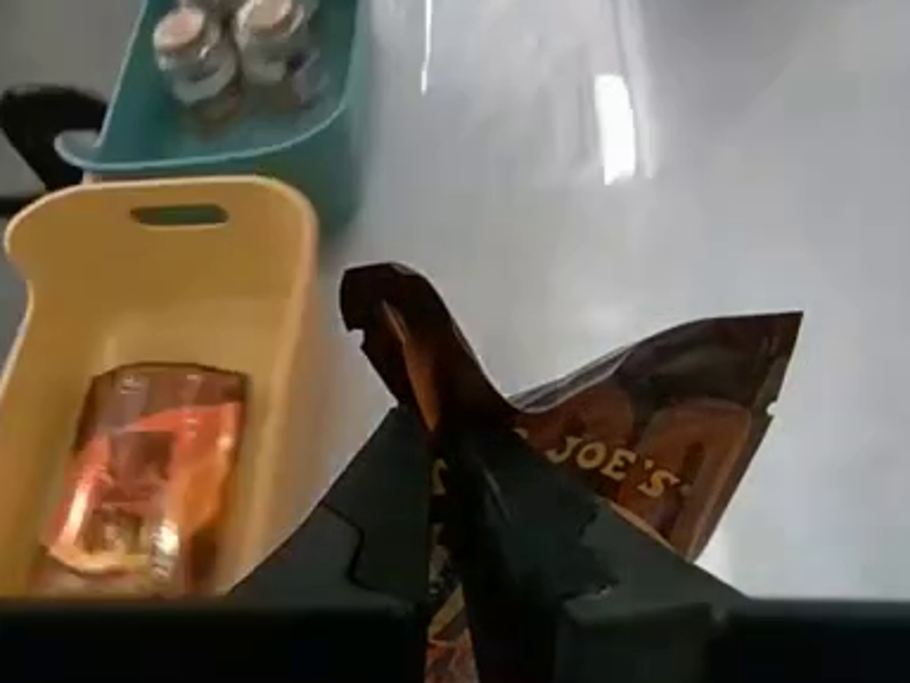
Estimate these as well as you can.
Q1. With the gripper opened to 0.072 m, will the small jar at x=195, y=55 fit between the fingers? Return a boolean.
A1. true

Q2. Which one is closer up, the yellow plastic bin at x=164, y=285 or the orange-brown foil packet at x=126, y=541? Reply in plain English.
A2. The nearer to the camera, of the yellow plastic bin at x=164, y=285 and the orange-brown foil packet at x=126, y=541, is the orange-brown foil packet.

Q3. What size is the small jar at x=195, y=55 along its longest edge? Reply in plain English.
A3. The estimate for the length of the small jar at x=195, y=55 is 0.062 m.

